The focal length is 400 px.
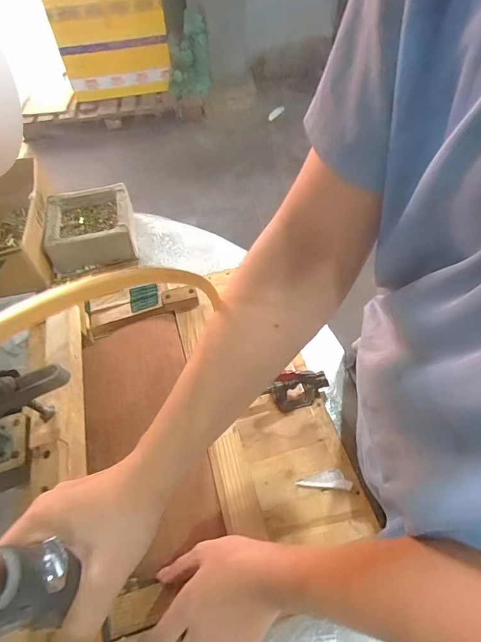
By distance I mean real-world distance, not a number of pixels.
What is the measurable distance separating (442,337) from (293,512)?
36.7 cm

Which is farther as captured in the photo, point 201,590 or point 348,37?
point 201,590

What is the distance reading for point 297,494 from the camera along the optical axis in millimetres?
523

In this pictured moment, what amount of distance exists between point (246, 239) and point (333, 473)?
66.79 inches

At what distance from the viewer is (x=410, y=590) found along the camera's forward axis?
10.54 inches

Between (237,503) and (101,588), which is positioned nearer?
(101,588)

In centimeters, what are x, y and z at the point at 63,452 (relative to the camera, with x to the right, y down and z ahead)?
(-19.9, 14.8, 44.9)

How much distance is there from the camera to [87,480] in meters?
0.322

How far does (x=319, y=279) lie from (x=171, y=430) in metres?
0.166

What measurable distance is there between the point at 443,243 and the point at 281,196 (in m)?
2.198

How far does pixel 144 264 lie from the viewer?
0.840 metres

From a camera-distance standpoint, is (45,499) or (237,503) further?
(237,503)

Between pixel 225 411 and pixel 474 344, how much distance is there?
0.626 feet

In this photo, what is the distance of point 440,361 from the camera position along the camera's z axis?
0.238 m

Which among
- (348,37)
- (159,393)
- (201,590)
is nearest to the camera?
(348,37)

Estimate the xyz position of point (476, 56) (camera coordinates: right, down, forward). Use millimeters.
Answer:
(97, -109, 163)

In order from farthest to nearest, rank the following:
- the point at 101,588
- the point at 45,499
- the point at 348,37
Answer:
1. the point at 45,499
2. the point at 101,588
3. the point at 348,37

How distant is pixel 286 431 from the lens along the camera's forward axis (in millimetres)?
575

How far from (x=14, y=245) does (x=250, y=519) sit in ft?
2.514

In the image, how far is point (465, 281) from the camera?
0.682ft

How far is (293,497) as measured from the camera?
52.1cm

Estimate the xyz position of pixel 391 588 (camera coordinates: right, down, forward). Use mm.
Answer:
(104, 185, 281)

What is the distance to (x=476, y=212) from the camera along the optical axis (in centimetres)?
18.7
